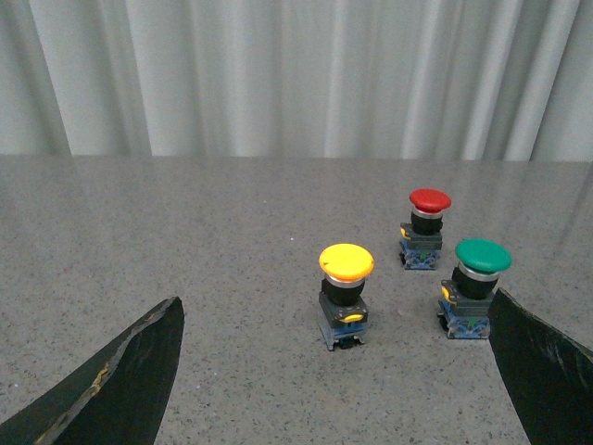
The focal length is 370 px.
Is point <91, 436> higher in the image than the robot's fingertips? No.
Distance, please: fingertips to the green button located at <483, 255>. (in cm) Approx. 20.4 cm.
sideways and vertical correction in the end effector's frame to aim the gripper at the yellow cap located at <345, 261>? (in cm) Right: 2.5 cm, then down: 8.0 cm.
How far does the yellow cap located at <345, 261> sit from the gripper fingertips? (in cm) Approx. 15.9 cm.
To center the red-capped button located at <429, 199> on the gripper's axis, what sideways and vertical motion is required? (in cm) Right: 11.6 cm, then down: 8.0 cm.
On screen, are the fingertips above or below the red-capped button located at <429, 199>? Below.
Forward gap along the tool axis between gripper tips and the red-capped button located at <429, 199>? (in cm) Approx. 23.4 cm.
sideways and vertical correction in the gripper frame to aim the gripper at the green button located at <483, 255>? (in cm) Right: 12.5 cm, then down: 7.9 cm.
